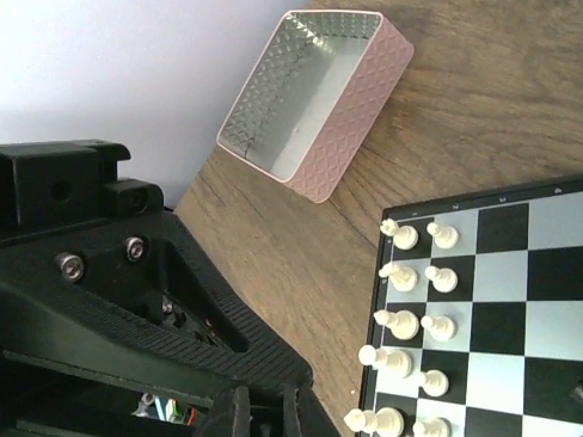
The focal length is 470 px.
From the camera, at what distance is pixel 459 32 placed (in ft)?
1.360

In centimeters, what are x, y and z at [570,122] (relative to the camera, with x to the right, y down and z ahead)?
(18.0, -6.2, 31.7)

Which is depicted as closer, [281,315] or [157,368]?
[157,368]

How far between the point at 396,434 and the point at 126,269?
0.236 m

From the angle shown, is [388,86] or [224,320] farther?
[388,86]

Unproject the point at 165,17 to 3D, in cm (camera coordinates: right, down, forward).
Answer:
(-16.4, -26.1, 60.6)

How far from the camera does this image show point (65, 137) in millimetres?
618

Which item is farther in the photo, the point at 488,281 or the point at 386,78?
the point at 386,78

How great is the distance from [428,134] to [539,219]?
13.2 cm

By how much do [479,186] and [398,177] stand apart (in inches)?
2.89

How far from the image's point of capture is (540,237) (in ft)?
0.935

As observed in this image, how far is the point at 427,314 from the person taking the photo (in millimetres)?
317

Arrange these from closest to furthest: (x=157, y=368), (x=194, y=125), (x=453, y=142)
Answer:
(x=157, y=368) → (x=453, y=142) → (x=194, y=125)

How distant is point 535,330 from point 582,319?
0.077 ft

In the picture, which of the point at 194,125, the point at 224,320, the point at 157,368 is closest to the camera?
the point at 157,368

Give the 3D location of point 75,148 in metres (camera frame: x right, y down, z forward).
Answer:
(-0.064, -0.021, 0.135)

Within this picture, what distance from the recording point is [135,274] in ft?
0.426

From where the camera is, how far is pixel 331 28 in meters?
0.517

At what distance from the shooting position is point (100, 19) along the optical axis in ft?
1.882

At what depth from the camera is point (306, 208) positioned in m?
0.472

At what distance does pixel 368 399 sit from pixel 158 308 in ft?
0.753

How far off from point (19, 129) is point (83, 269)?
0.575m

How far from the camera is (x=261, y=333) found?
0.370 feet
